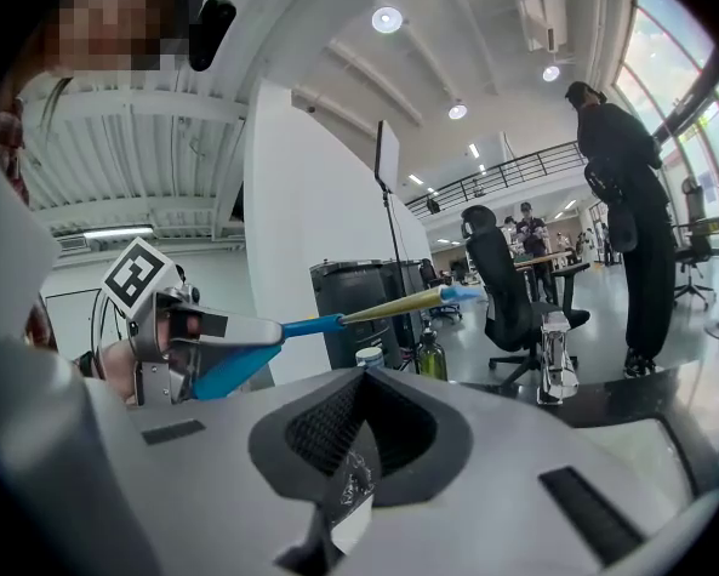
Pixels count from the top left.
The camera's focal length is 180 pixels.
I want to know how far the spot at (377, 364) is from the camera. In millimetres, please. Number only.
486

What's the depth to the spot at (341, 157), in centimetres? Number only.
243.5

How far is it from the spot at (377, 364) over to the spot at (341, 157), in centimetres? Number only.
297.1

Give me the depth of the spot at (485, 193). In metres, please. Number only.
4.326

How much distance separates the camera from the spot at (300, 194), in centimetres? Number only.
90.3

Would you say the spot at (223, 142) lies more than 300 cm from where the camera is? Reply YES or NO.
NO.

